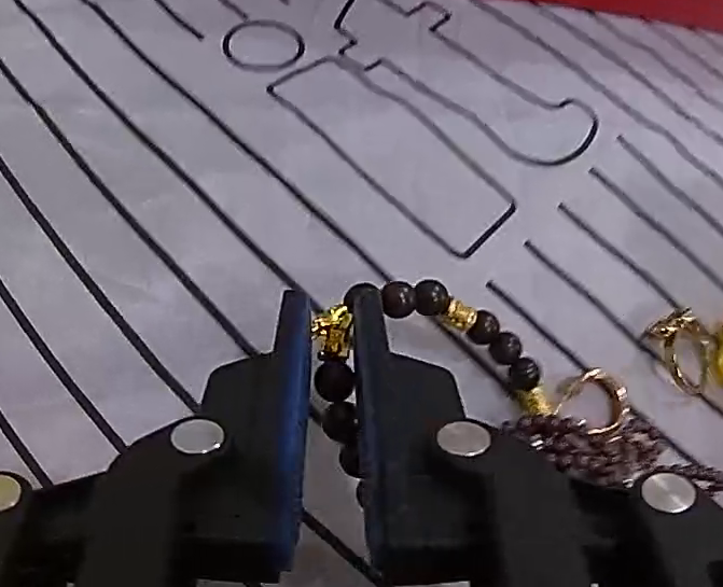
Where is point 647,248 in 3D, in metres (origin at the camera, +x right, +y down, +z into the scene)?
(0.085, -0.010, 0.184)

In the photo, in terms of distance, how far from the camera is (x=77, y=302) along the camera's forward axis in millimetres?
148

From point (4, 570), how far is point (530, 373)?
12.4 centimetres

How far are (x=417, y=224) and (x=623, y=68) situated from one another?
112 mm

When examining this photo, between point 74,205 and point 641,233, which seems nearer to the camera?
point 74,205

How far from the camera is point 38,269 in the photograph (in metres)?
0.149

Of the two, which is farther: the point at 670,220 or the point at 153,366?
the point at 670,220

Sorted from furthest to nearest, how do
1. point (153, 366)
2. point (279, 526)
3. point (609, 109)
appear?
point (609, 109)
point (153, 366)
point (279, 526)

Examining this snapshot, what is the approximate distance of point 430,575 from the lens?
0.075 m

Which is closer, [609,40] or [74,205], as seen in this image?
[74,205]

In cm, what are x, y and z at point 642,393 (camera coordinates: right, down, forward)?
(7.3, 2.9, 16.3)

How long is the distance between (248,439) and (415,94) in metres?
0.140

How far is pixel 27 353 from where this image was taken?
140mm

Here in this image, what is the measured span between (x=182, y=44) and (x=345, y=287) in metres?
0.094

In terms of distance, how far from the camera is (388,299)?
15.8 centimetres

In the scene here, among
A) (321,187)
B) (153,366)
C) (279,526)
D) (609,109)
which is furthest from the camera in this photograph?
(609,109)

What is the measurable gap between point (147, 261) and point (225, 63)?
0.071 meters

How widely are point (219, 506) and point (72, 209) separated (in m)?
0.110

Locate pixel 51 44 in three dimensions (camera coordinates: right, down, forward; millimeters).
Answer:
(-97, -74, 180)

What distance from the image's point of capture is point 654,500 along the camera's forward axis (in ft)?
0.233

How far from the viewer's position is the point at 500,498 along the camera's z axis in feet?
0.243

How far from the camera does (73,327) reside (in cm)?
14.5

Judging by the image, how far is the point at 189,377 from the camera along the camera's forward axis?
14.6 cm
